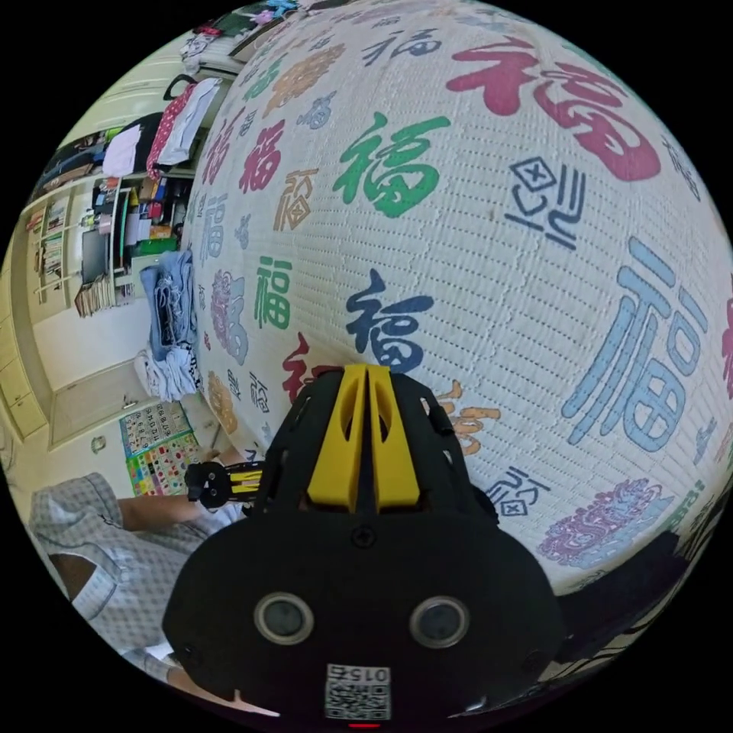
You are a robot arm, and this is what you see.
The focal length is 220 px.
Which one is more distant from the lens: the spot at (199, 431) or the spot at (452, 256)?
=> the spot at (199, 431)
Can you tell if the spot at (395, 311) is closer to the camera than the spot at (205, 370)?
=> yes
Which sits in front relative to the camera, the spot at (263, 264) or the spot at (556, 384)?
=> the spot at (556, 384)
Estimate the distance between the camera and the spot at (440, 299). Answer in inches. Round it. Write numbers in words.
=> six inches
